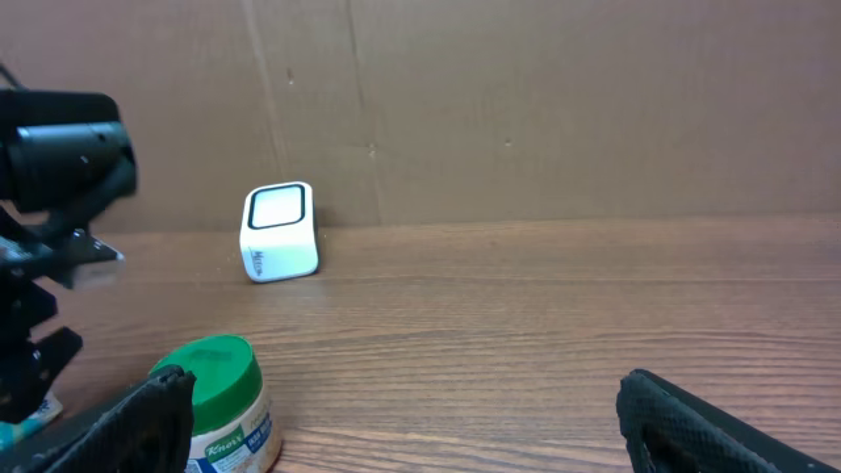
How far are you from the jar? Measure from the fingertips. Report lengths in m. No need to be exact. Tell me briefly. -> Measured from the fingertips, the jar is 0.22 m away.
